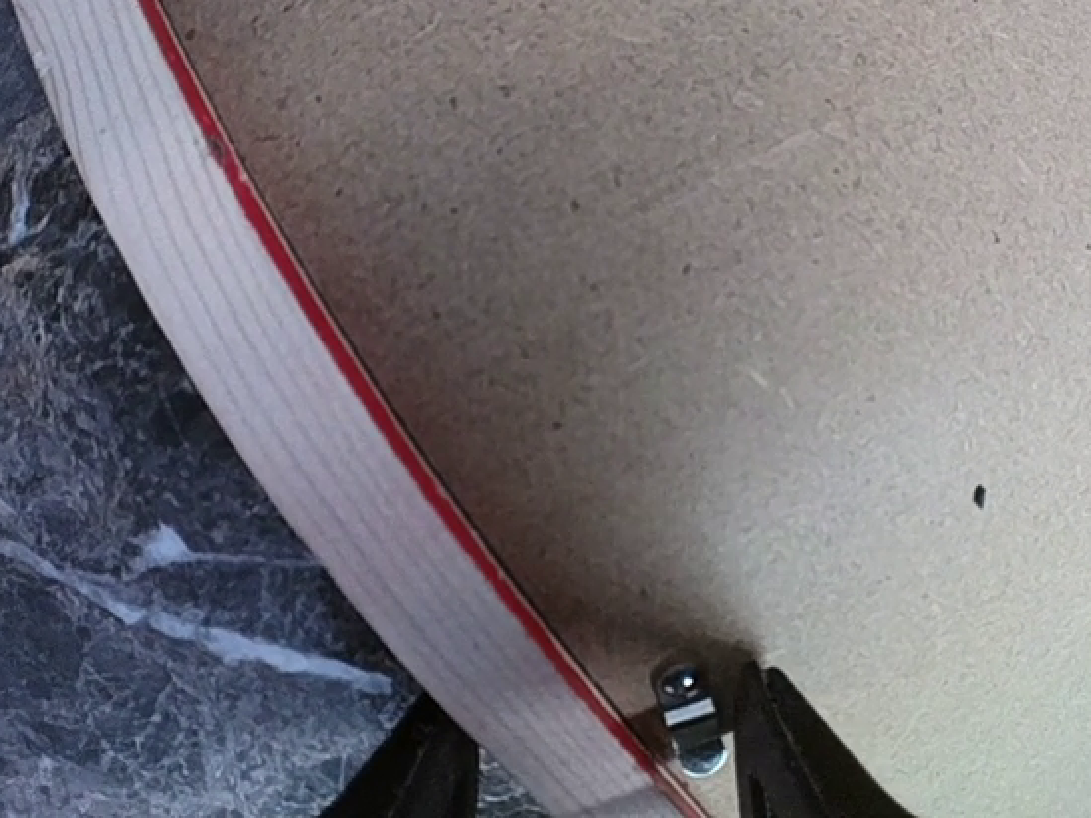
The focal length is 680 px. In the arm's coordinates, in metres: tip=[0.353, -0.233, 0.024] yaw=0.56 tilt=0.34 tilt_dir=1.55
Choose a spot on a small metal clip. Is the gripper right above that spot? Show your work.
Small metal clip: pixel (684, 723)
Going straight down, the gripper lands at: (607, 704)
Offset right in the picture ≈ 0.013 m
Offset up in the picture ≈ -0.004 m
Picture right, in the arm's axes = (cos(yaw), sin(yaw)) = (cos(0.56), sin(0.56)) = (0.847, 0.531)
Picture up, in the arm's axes = (-sin(yaw), cos(yaw)) = (-0.531, 0.847)
Move = offset right × picture right + offset up × picture up = 0.013 × (0.847, 0.531) + (-0.004) × (-0.531, 0.847) = (0.013, 0.004) m
Target = tip + move = (0.353, -0.233) + (0.013, 0.004) = (0.366, -0.229) m
Length of the move = √(0.013² + 0.004²) = 0.014 m
Lined up (within 0.02 m)? 0.014 < 0.02, so yes
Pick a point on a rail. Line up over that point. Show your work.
Rail: pixel (231, 362)
Going straight down, the gripper lands at: (607, 704)
Offset right in the picture ≈ -0.042 m
Offset up in the picture ≈ 0.056 m
Picture right, in the arm's axes = (cos(yaw), sin(yaw)) = (cos(0.56), sin(0.56)) = (0.847, 0.531)
Picture up, in the arm's axes = (-sin(yaw), cos(yaw)) = (-0.531, 0.847)
Move = offset right × picture right + offset up × picture up = -0.042 × (0.847, 0.531) + 0.056 × (-0.531, 0.847) = (-0.065, 0.025) m
Target = tip + move = (0.353, -0.233) + (-0.065, 0.025) = (0.288, -0.208) m
Length of the move = √((-0.065)² + 0.025²) = 0.070 m
Lined up before moving (within 0.02 m)? 0.070 ≥ 0.02, so no
